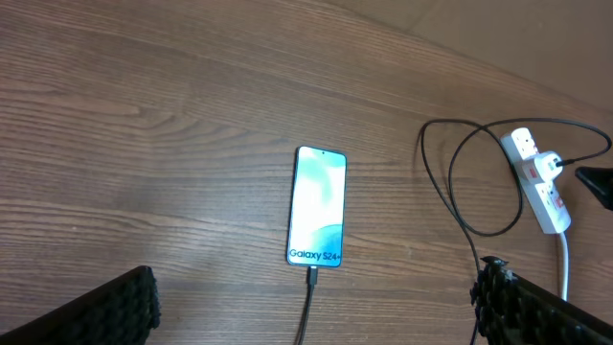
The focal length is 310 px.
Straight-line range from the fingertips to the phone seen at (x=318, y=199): 13 inches.
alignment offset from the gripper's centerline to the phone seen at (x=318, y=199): Right: 1 inch, then down: 6 inches.
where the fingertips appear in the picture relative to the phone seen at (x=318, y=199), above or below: Below.
